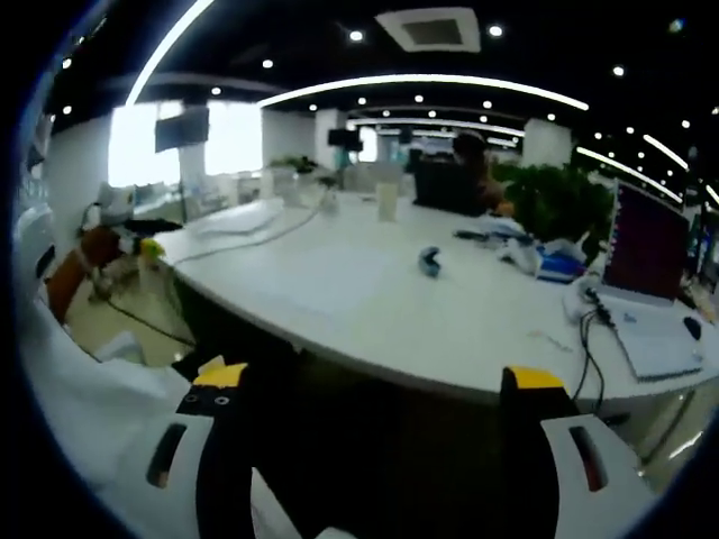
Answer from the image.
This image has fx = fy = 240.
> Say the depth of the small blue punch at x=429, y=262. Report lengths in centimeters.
46.3 cm
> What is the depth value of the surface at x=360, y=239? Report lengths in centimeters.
63.3 cm
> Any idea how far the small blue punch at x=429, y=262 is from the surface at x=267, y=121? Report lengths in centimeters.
602.8 cm
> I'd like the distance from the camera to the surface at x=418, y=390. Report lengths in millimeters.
236 mm
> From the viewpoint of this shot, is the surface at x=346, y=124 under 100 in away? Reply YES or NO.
NO
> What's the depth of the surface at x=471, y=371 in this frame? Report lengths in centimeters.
23.6 cm
